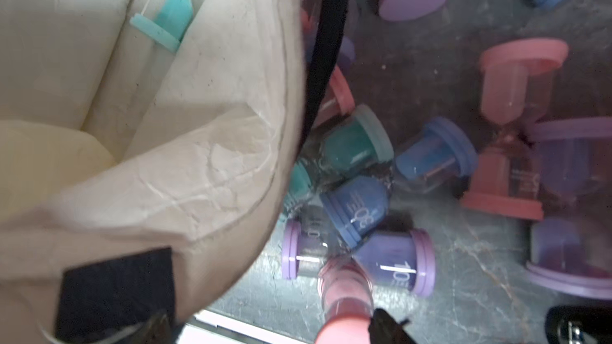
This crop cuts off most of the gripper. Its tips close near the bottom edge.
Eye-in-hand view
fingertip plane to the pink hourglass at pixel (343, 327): 1 inch.
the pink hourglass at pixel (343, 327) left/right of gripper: Right.
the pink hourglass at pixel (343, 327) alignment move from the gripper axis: Go 3.8 cm right and 3.7 cm down.
